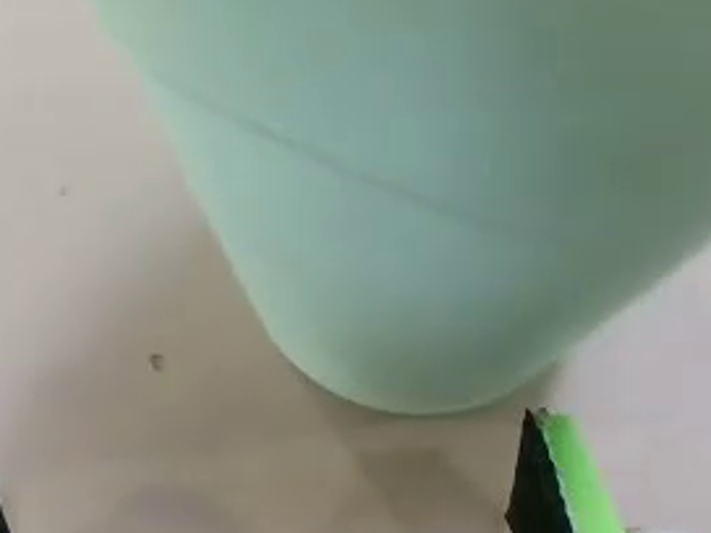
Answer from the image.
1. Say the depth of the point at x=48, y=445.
16.5 cm
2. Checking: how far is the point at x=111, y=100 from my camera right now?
18.8 cm
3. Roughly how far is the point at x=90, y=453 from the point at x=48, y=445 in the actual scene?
0.8 cm
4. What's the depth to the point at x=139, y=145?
18.5 cm
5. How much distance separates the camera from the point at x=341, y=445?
16.7 cm
